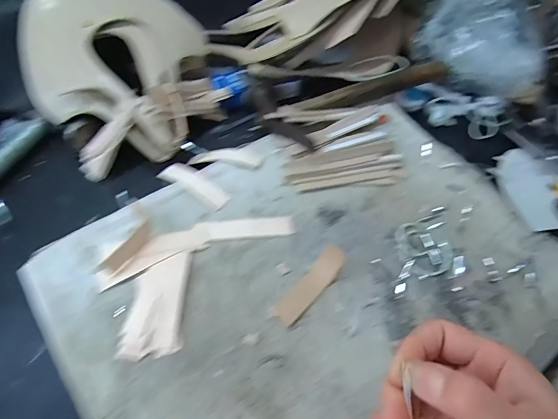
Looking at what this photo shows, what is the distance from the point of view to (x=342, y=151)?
37.6 cm

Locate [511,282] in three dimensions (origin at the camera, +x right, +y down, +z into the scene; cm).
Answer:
(20.0, 6.3, 31.6)

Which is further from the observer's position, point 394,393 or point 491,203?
point 491,203

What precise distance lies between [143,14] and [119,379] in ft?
1.253

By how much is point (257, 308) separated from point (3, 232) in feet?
0.872

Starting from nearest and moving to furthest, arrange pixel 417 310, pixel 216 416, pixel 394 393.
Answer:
pixel 394 393
pixel 216 416
pixel 417 310

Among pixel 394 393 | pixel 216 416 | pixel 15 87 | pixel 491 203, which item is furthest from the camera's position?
pixel 15 87

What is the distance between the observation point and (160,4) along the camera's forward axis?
433mm

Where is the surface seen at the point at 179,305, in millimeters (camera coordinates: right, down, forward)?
(-80, 77, 296)

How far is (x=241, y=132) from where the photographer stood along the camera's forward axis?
43.2cm

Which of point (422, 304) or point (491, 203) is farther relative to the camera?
point (491, 203)

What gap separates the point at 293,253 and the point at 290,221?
0.107 ft

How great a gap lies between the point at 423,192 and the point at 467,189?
0.151 feet

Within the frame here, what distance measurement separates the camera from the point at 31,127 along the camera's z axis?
409 mm

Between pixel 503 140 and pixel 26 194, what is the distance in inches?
20.99

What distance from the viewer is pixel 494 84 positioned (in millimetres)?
413

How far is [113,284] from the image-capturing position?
0.304 metres

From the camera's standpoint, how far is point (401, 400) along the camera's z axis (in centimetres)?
17.6

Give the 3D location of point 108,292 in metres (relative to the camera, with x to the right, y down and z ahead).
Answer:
(-0.140, 0.068, 0.302)

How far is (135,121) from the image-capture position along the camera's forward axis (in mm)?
380

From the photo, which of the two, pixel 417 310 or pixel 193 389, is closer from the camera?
pixel 193 389

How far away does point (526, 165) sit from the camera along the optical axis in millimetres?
411

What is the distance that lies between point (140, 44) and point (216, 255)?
260 mm
